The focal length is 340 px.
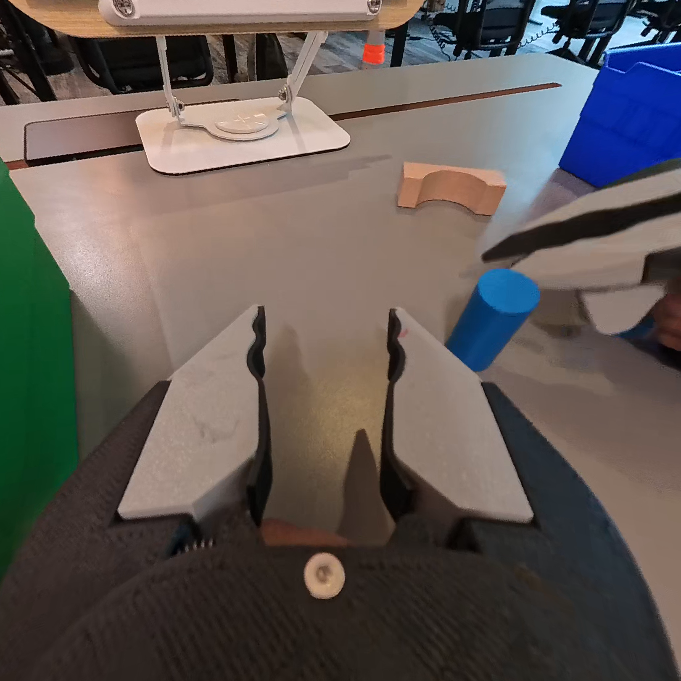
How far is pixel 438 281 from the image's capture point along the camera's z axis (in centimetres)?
26.5

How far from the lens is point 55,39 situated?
2.332 metres

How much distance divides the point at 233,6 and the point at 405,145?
0.753 feet

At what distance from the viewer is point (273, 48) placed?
1812 mm

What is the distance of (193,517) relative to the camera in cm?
6.1

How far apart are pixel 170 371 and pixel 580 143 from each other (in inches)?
17.90

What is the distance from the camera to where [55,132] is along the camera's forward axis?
36.9 centimetres

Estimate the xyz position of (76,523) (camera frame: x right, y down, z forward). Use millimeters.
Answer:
(-47, 32, 58)

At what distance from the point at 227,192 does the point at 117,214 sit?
97 millimetres

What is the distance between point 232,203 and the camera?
0.310 metres

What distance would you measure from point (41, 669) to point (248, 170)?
382 mm

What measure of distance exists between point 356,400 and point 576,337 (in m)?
0.164

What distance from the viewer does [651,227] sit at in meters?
0.161

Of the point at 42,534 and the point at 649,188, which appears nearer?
the point at 42,534

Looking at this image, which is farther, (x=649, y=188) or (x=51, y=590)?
(x=649, y=188)

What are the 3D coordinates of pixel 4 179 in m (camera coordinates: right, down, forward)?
(-0.169, -0.081, 0.164)

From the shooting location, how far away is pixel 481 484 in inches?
2.66

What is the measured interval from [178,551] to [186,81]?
214.3 centimetres

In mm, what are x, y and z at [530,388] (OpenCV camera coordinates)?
(115, 29, 211)

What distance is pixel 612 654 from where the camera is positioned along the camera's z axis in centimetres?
4.7
